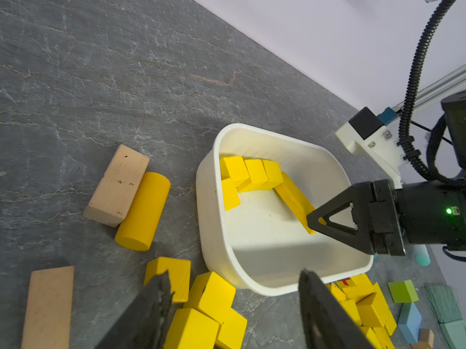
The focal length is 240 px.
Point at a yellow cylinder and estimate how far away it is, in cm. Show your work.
Pixel: (136, 230)
Edges: (130, 206), (159, 217)
Size in the image = √((159 - 130)² + (217 - 206)²) = 31 px
Actual size ≈ 2.6 cm
Depth = focal length × actual size / size in the image = 240 × 2.6 / 31 = 20.1 cm
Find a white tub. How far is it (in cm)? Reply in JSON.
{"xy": [258, 247], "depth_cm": 29.7}
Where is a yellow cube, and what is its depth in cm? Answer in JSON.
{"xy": [177, 266], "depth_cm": 20.2}
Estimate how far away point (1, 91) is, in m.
0.210
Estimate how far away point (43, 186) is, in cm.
19.8
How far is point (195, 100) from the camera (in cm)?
34.7
